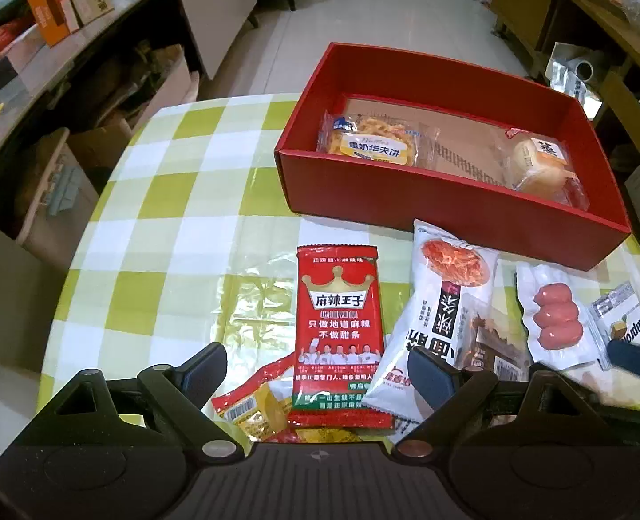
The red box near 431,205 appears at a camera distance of 22 centimetres.
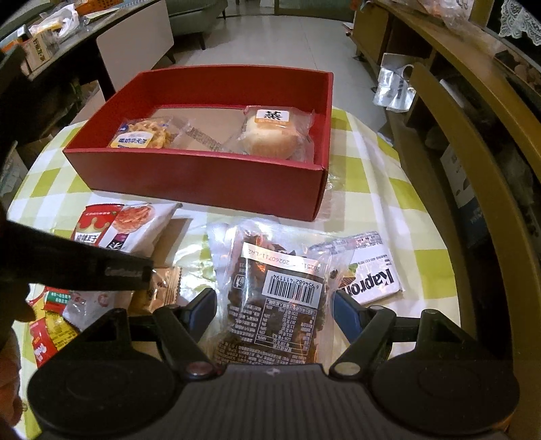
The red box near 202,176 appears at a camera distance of 20 centimetres.
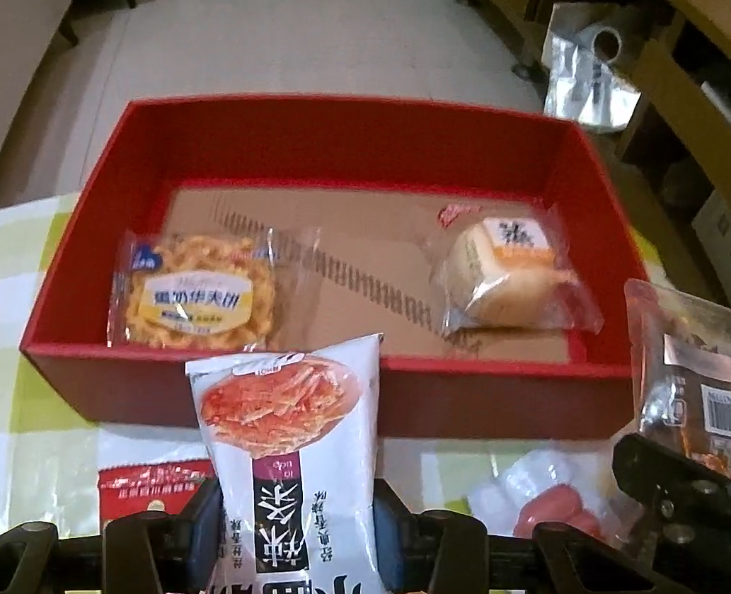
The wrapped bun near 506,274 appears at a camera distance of 26 centimetres.
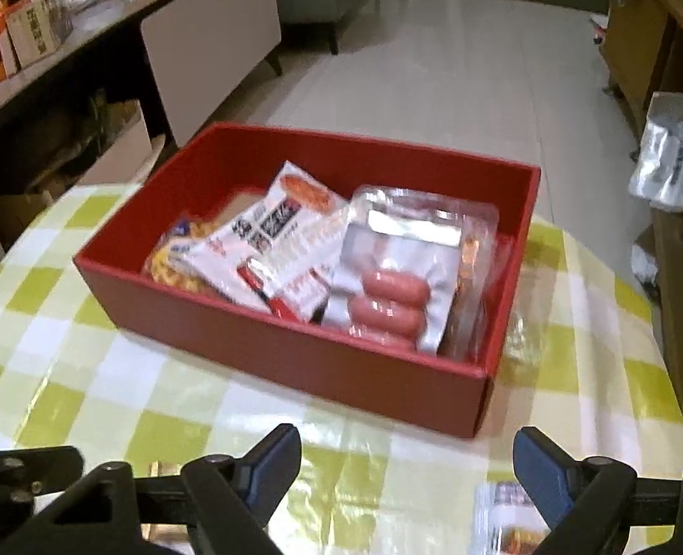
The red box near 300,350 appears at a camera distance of 24 centimetres.
